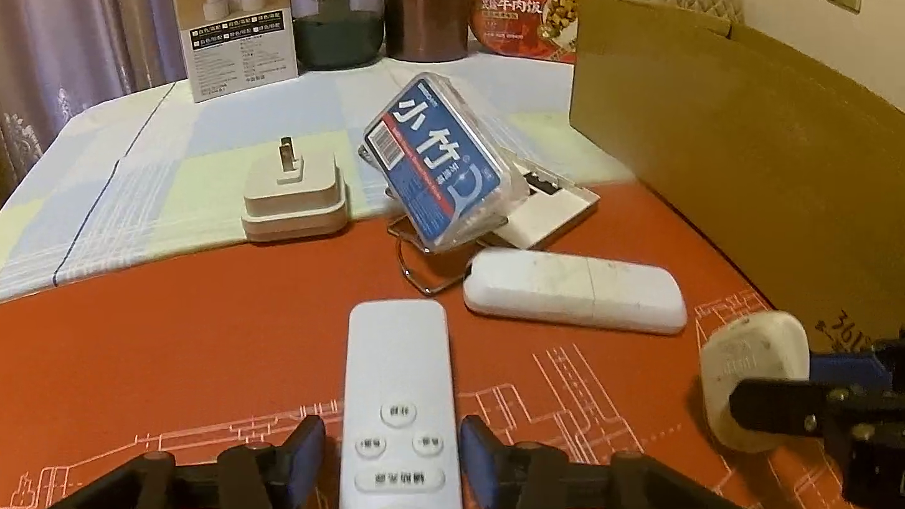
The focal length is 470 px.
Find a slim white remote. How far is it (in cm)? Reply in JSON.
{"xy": [398, 364], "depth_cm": 16.6}
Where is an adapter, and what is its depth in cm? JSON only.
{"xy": [742, 354], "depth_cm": 13.5}
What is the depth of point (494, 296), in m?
0.213
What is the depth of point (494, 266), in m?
0.222
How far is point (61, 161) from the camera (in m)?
0.403
